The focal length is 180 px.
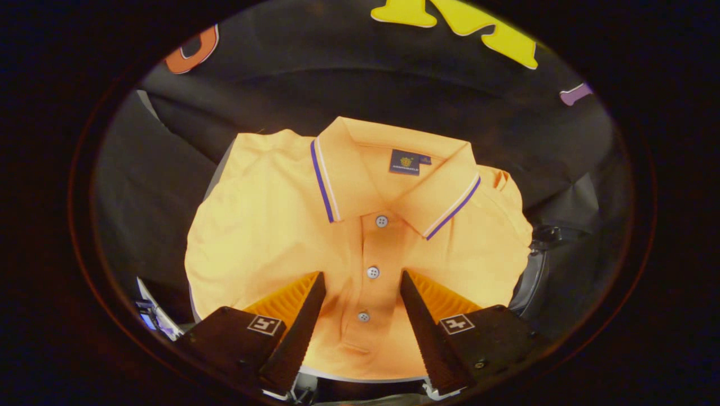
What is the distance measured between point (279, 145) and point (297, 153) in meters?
0.026

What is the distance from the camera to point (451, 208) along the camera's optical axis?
12.7 centimetres

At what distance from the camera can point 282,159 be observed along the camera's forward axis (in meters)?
0.157

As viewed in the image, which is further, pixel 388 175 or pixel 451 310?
pixel 388 175

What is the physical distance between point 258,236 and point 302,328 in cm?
9.1

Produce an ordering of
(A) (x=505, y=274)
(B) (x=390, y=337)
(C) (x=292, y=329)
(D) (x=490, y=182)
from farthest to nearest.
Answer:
(D) (x=490, y=182)
(A) (x=505, y=274)
(B) (x=390, y=337)
(C) (x=292, y=329)

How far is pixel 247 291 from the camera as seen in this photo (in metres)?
0.110

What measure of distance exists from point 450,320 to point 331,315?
86mm

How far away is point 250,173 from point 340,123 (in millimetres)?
101

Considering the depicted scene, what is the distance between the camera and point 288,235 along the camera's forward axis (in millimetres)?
132

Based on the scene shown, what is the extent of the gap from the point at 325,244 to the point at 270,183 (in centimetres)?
8.0

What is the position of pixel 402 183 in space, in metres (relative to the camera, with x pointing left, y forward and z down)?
(-0.034, 0.142, -0.018)

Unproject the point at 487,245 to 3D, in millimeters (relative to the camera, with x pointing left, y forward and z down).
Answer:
(-117, 132, 45)

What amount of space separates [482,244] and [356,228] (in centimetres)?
11.5

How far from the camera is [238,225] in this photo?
0.434 feet

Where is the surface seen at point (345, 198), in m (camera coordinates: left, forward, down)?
(0.011, 0.134, -0.004)

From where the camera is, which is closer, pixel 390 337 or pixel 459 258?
pixel 390 337

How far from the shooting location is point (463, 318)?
0.191ft

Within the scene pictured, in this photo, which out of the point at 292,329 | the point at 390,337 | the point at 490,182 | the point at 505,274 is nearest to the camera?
the point at 292,329

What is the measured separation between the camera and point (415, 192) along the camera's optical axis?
132mm

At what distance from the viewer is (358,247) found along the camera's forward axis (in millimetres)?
124

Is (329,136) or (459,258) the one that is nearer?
(459,258)

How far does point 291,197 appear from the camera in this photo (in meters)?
0.144
